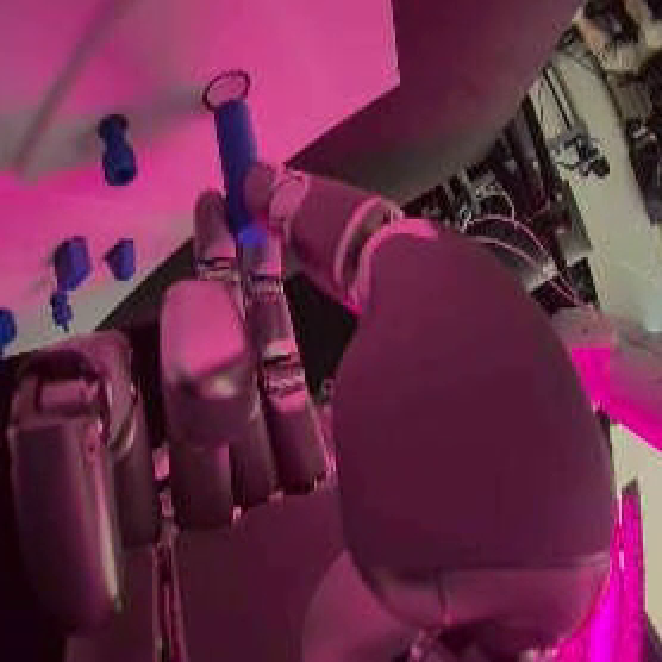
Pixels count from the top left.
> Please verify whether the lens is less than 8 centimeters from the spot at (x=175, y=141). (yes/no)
no
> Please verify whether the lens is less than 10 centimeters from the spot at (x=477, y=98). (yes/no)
no
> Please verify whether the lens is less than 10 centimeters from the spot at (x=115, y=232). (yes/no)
no
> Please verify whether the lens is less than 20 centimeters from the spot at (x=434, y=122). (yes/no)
no
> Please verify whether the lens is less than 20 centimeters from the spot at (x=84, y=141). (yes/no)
yes
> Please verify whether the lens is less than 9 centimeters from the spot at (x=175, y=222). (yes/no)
no
